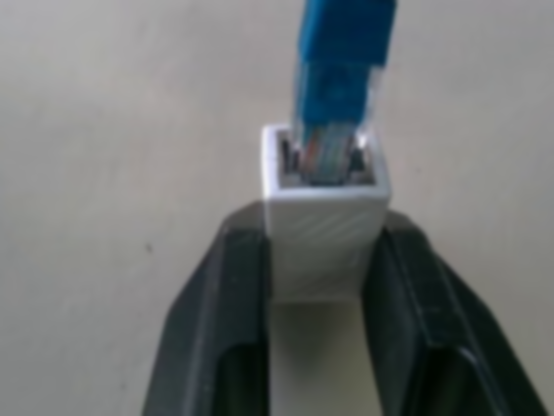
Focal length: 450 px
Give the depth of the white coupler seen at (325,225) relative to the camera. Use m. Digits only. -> 0.077
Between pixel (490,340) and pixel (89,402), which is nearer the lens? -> pixel (490,340)
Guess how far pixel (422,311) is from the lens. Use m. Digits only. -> 0.065
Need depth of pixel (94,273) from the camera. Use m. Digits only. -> 0.101
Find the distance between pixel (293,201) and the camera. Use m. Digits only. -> 0.074
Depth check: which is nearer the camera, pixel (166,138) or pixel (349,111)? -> pixel (349,111)
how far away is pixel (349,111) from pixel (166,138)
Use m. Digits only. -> 0.065
